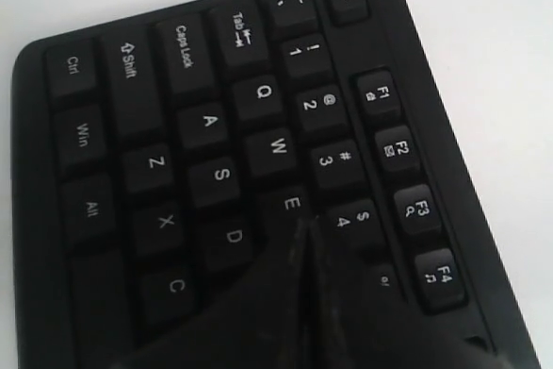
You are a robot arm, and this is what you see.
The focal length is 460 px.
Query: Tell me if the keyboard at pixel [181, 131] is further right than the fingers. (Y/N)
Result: N
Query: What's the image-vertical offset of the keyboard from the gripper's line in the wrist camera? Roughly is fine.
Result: up by 3 centimeters
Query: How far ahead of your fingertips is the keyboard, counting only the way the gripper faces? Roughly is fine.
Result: 4 centimeters
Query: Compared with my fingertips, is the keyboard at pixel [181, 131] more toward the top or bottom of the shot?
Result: top
